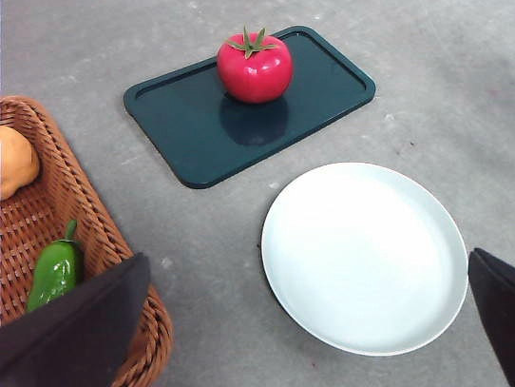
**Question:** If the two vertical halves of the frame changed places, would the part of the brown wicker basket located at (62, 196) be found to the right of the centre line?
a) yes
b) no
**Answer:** a

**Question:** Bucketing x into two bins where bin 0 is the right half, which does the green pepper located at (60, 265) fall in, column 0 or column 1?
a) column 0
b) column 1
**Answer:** b

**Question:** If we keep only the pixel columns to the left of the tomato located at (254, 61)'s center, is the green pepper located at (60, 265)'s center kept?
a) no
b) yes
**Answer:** b

